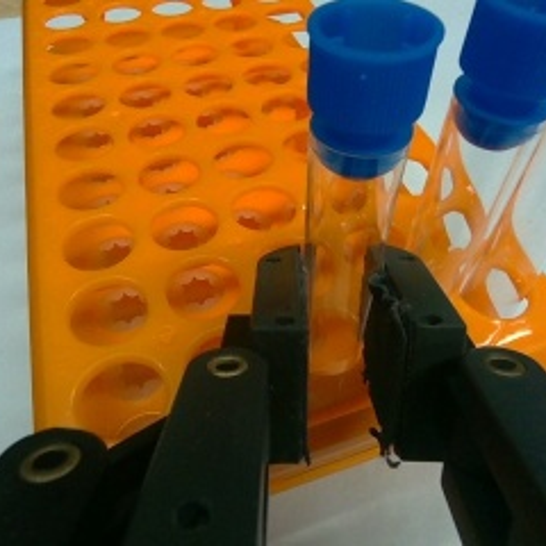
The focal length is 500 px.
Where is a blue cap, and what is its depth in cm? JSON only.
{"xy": [374, 37], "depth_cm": 5.8}
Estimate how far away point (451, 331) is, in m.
0.07
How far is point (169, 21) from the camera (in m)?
0.21
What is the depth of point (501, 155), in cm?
8.1
